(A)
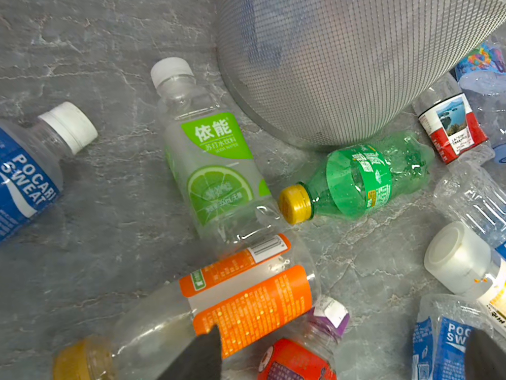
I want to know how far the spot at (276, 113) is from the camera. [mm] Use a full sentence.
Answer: In this image, the depth of the spot at (276, 113) is roughly 313 mm.
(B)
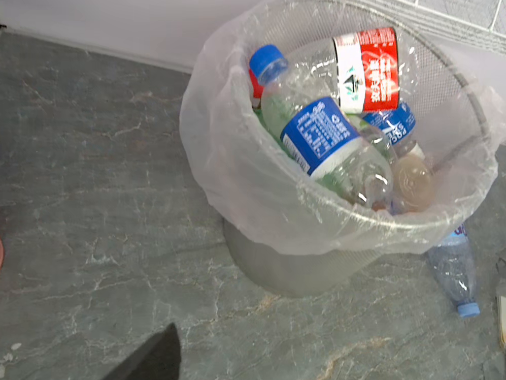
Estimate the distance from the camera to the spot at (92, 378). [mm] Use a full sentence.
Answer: Seen from the camera, the spot at (92, 378) lies at a depth of 420 mm.
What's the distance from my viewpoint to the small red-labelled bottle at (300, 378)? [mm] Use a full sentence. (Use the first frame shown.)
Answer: The small red-labelled bottle at (300, 378) sits 232 mm from the camera.
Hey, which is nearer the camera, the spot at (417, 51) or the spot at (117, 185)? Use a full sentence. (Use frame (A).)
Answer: Of the spot at (417, 51) and the spot at (117, 185), nearest the camera position is the spot at (417, 51).
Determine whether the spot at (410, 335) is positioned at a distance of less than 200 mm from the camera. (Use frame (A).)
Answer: No
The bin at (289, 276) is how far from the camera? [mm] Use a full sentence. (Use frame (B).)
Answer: The z-distance from the camera to the bin at (289, 276) is 420 mm.
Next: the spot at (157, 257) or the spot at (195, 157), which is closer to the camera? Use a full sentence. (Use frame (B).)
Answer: The nearer to the camera, of the spot at (157, 257) and the spot at (195, 157), is the spot at (195, 157).
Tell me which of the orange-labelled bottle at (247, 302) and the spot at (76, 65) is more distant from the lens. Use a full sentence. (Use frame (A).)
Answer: In terms of distance to the camera, between the orange-labelled bottle at (247, 302) and the spot at (76, 65) the larger belongs to the spot at (76, 65).
